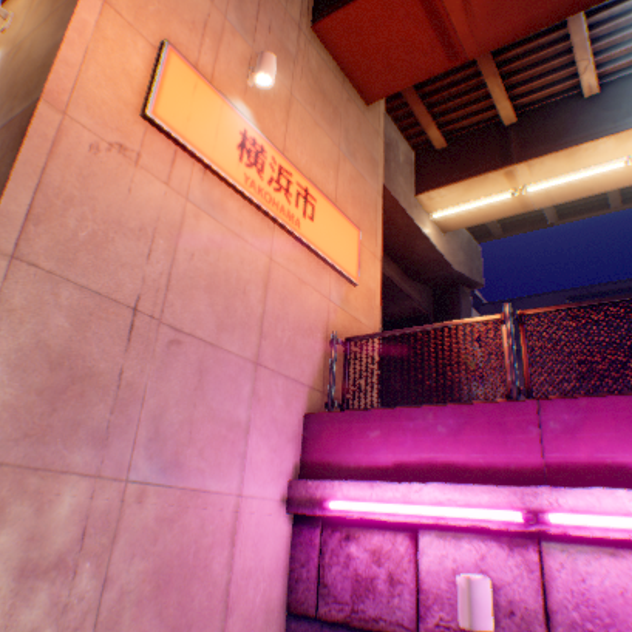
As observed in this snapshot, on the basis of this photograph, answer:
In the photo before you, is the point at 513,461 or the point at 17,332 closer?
the point at 17,332

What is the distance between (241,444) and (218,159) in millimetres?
3387

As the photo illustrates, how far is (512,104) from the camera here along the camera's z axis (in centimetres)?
1186

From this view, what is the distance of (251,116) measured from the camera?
6799 millimetres

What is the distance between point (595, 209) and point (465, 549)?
46.3 ft

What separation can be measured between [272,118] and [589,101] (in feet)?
26.6

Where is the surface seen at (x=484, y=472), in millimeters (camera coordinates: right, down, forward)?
(1741, 1611, 5213)

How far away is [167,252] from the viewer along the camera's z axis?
517 cm

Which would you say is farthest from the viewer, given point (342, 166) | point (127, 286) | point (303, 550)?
point (342, 166)

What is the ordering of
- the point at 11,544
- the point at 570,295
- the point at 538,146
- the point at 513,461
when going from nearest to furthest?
the point at 11,544 → the point at 513,461 → the point at 538,146 → the point at 570,295

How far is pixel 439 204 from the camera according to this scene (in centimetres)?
1333

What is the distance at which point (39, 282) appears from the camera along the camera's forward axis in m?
3.99

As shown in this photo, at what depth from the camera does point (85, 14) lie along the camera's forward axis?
4752 millimetres

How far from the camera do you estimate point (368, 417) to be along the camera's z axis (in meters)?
6.18

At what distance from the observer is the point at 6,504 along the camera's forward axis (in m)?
3.57

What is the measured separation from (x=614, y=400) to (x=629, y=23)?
917 cm

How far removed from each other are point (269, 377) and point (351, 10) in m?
6.50

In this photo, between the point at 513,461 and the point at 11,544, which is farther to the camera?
the point at 513,461

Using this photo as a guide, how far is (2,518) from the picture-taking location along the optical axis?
11.6 ft

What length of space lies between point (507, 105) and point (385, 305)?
22.4 feet

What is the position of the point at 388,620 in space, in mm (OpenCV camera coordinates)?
(738, 3114, 5178)

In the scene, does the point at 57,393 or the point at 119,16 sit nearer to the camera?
the point at 57,393

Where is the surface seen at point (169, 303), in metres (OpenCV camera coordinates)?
(-1.53, -0.14, 5.09)
